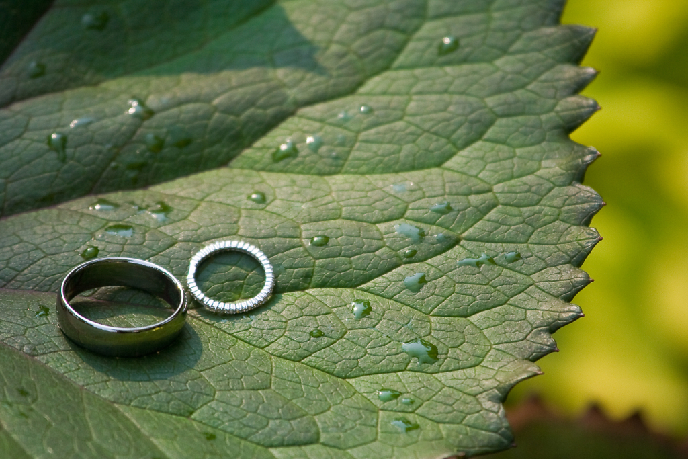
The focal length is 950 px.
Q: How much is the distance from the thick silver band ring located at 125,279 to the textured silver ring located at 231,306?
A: 2.1 cm.
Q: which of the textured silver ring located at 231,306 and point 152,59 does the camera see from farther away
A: Point 152,59.
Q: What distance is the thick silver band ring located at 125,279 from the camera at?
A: 18.2 cm.
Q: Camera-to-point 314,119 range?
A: 20.4 cm.
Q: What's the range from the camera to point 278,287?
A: 18.3 cm.
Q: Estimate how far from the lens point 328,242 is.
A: 18.8 cm.
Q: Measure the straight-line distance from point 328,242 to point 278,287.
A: 1.4 cm.
